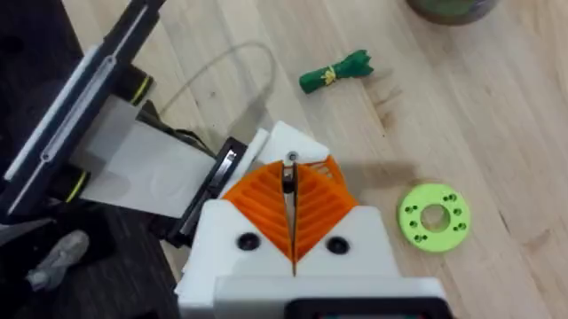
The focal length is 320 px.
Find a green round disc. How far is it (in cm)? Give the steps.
Pixel: (438, 240)
Edge pixels: (407, 194), (461, 241)
Apparent size = sqrt((461 - 407)^2 + (241 - 194)^2) = 72 px
Real size ≈ 8.9 cm
Distance = focal length * real size / apparent size = 320 * 8.9 / 72 = 39.6 cm
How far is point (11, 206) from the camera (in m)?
0.160
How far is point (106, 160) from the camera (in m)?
0.192
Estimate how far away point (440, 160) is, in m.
0.438
